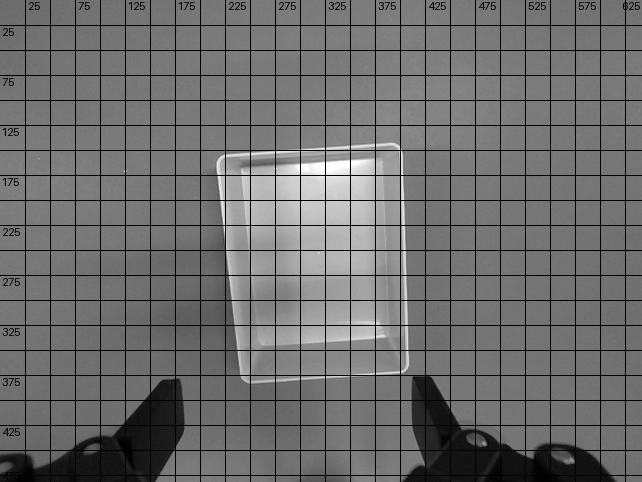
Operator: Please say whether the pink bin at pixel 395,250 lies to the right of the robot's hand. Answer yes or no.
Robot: yes
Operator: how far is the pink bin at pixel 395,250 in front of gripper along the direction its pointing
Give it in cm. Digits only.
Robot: 40.7
